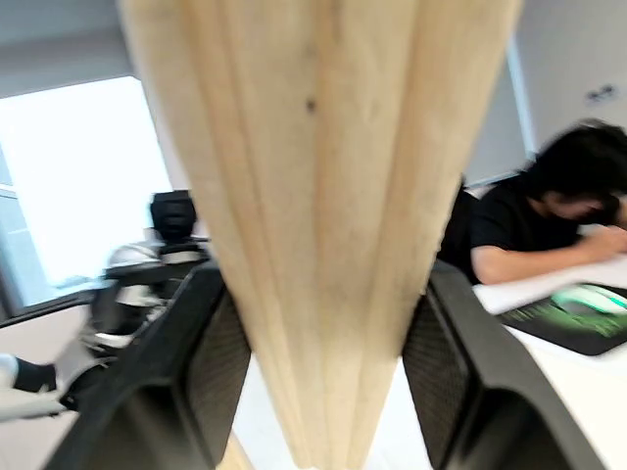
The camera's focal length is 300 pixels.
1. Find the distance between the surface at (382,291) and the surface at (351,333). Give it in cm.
1.5 cm
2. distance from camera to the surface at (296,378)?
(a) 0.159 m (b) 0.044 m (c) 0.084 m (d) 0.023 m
c
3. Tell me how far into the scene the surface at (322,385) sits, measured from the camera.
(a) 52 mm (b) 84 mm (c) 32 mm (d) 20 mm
b
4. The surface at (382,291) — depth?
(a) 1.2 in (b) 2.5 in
b
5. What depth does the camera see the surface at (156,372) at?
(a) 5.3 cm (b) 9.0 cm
a
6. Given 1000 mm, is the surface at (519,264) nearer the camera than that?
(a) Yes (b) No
a
